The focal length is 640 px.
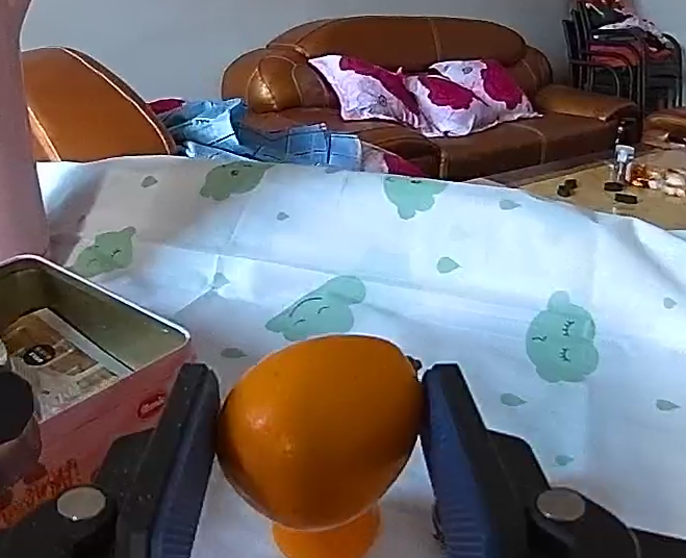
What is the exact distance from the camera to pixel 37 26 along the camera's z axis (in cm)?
217.6

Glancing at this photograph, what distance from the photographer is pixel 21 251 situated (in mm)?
405

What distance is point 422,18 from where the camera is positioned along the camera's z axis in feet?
10.291

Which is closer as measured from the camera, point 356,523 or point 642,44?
point 356,523

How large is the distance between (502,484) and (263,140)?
1553mm

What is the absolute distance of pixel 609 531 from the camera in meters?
0.075

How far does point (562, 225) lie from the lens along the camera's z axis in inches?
15.35

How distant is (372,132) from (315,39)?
0.821 m

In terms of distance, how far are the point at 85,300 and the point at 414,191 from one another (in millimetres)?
226

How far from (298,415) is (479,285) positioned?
0.295m

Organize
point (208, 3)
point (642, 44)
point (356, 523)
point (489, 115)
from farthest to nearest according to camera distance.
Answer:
point (642, 44), point (489, 115), point (208, 3), point (356, 523)

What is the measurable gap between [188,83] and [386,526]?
2705 mm

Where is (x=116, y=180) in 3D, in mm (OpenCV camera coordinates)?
(-181, -77, 485)

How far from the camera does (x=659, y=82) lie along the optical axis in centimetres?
360.1

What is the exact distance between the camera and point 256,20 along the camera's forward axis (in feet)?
9.066

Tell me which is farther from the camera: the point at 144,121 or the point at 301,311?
the point at 144,121

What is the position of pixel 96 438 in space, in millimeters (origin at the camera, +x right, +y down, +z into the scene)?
(-95, 64, 230)

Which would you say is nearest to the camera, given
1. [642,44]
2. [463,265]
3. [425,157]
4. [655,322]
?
[655,322]

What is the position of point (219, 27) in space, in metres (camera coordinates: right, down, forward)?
(-0.552, -1.119, 2.665)

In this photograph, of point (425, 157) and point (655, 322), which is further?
point (425, 157)

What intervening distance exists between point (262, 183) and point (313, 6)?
276.9 centimetres

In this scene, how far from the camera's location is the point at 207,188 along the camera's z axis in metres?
0.462

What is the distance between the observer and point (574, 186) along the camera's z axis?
177.9 centimetres
